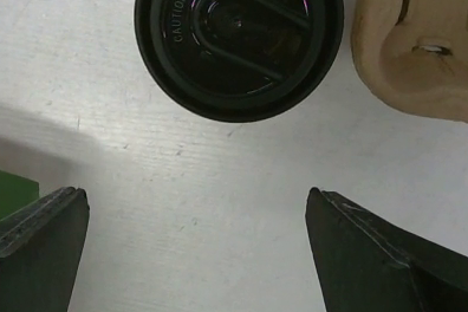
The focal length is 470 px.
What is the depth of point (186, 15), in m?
0.19
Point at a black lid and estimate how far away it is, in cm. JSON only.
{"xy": [240, 12], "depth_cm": 18.7}
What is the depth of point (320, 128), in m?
0.30
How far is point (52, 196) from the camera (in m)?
0.13
